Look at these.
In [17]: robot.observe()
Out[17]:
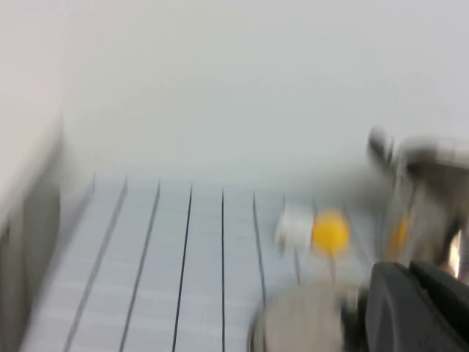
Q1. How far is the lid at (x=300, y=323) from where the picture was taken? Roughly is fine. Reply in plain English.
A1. 17 in or so.

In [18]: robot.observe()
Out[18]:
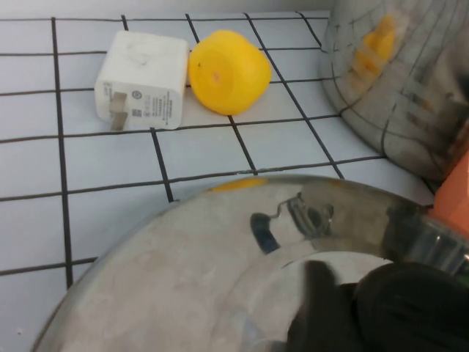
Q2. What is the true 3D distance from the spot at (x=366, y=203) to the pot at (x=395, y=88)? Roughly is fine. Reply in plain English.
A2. About 3 in apart.

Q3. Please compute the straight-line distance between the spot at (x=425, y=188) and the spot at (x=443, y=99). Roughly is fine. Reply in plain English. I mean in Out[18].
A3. Best guess: 2 in.

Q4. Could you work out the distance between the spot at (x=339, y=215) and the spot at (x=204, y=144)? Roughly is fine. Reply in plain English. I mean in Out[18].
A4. Roughly 4 in.

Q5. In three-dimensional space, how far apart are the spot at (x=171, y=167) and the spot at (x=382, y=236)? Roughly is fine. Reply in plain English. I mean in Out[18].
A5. Approximately 4 in.

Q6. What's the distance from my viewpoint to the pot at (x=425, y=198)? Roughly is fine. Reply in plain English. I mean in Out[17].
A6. About 20 in from the camera.

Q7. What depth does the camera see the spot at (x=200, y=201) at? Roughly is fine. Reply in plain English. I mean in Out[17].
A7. Looks like 26 in.

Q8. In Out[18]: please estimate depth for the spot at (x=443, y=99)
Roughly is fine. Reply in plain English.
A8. Depth: 9 in.

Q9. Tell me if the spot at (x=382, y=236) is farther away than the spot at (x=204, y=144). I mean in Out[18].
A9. No

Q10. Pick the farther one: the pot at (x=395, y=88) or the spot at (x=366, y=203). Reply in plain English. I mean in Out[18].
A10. The pot at (x=395, y=88) is deeper.

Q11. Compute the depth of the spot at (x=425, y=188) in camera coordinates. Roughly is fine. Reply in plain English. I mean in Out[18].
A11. Close to 10 in.

